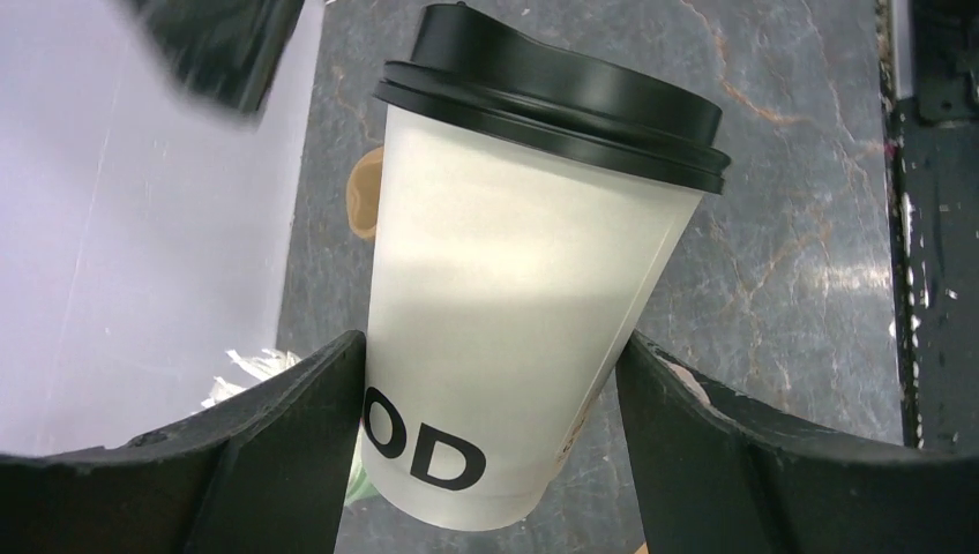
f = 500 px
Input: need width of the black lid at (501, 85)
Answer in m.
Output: Roughly 0.018 meters.
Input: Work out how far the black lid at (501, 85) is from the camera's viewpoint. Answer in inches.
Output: 3.5 inches, roughly.
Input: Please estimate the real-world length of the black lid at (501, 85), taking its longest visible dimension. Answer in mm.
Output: About 69 millimeters, I think.
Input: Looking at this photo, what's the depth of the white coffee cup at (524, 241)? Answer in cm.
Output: I'd say 9.7 centimeters.
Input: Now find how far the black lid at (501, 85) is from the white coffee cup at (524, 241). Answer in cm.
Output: Somewhere around 2.9 centimeters.
